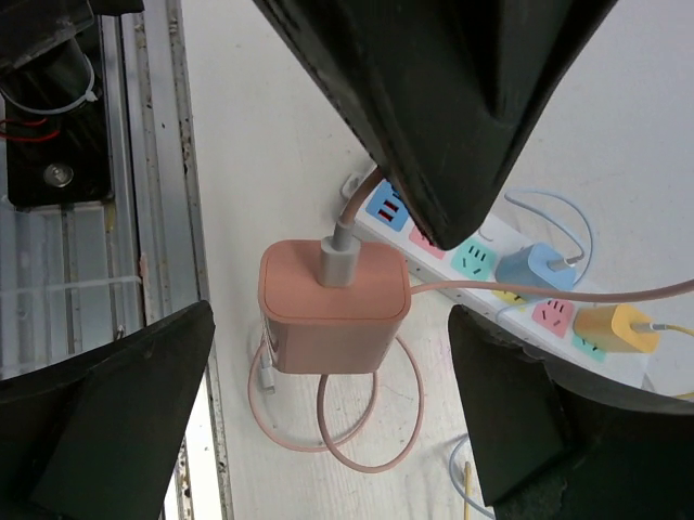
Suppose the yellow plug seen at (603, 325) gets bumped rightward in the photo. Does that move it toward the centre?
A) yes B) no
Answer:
B
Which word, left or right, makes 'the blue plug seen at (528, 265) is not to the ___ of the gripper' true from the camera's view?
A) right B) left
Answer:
B
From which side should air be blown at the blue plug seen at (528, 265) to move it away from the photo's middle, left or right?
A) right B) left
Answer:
B
